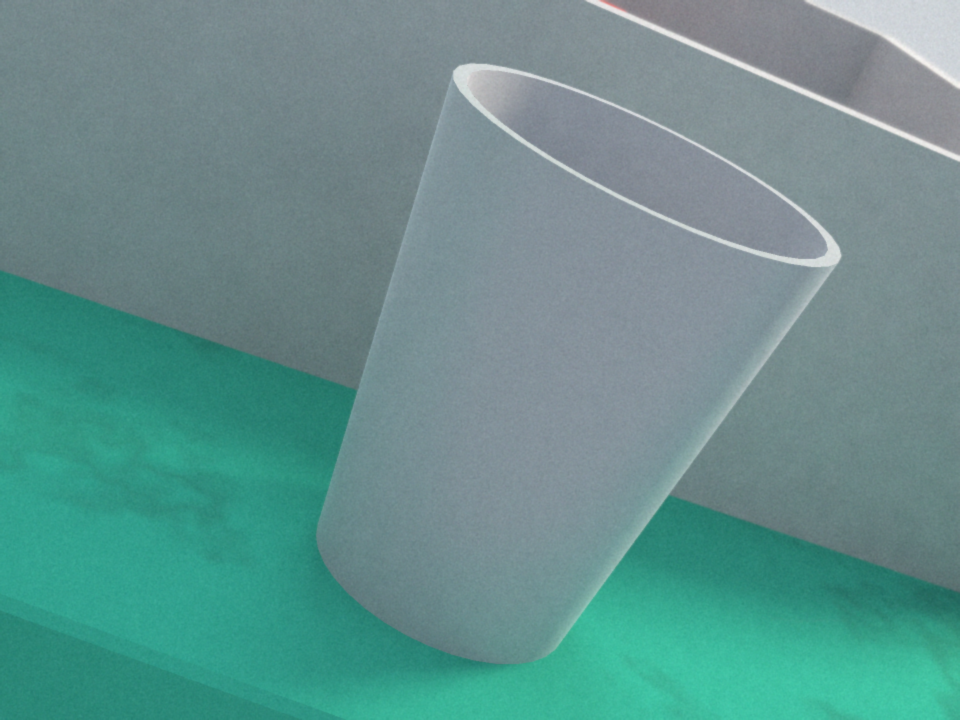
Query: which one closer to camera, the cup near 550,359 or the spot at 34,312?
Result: the cup near 550,359
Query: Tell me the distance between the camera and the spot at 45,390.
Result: 0.365 m
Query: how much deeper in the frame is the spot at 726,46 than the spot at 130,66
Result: 0.321 m
